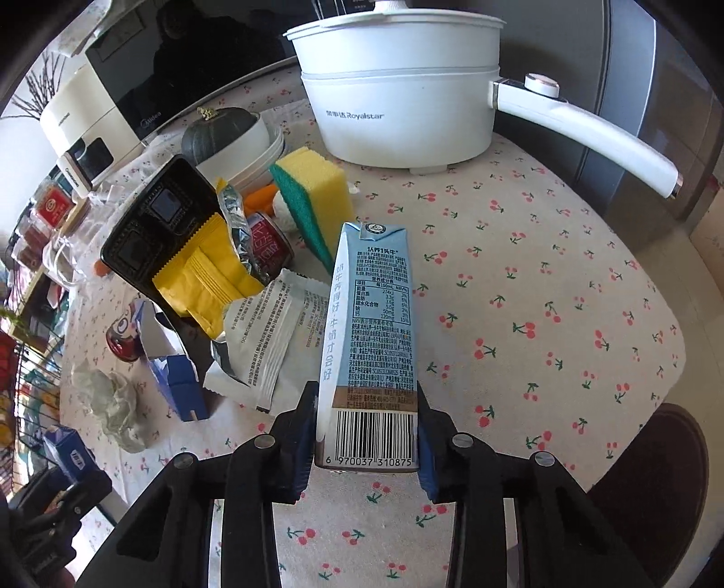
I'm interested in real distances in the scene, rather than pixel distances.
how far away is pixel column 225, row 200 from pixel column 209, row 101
roughly 33.8 cm

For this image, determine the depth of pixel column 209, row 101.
Somewhere near 29.9 cm.

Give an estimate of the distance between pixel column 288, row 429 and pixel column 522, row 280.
They're about 18.7 cm apart.

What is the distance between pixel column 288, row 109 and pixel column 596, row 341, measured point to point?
Roughly 51.7 cm in a straight line.

